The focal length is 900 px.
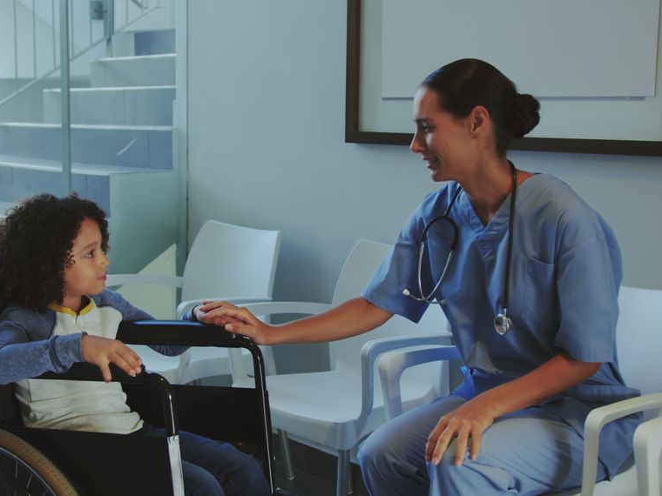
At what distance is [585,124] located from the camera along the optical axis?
2152 mm

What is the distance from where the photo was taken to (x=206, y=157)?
318cm

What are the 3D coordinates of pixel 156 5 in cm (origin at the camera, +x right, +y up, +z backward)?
(-61, 84, -313)

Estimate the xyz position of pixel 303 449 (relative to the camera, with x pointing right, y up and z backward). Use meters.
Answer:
(-0.09, -0.64, -2.87)

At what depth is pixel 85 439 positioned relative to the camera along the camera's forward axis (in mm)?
1494

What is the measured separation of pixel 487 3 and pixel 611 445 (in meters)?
1.17

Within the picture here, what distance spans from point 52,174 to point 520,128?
5.63 ft

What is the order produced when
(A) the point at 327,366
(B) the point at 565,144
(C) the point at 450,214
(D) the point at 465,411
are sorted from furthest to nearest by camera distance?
(A) the point at 327,366
(B) the point at 565,144
(C) the point at 450,214
(D) the point at 465,411

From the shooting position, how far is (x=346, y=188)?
2.71m

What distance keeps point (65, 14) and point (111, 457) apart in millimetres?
1787

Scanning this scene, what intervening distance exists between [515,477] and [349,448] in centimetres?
62

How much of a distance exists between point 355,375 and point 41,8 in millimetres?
1474

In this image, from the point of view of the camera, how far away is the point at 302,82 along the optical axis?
281 cm

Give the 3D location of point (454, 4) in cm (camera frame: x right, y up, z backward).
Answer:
(32, 63, -234)

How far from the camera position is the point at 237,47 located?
3.02 metres

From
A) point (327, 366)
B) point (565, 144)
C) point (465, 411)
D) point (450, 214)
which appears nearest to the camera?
point (465, 411)

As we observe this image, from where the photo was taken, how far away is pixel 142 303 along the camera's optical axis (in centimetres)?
311

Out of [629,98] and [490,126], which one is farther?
[629,98]

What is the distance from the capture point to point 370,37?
257 centimetres

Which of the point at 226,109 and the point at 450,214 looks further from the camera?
the point at 226,109

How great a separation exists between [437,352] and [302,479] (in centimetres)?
99

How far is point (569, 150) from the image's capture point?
7.11ft

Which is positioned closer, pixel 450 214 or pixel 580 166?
pixel 450 214
